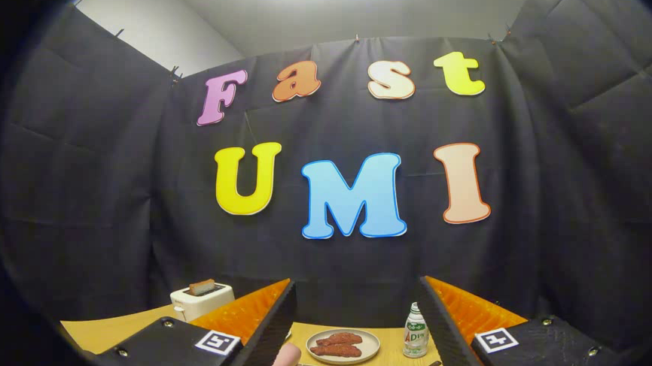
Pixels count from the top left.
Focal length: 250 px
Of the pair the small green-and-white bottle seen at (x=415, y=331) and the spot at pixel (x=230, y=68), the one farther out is the spot at pixel (x=230, y=68).
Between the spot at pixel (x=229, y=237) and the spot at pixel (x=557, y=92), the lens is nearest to the spot at pixel (x=557, y=92).
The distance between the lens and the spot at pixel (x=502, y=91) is 75.7 cm.
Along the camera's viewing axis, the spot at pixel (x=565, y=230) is 48.4 cm out.
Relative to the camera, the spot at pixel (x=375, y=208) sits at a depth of 77.7 cm.
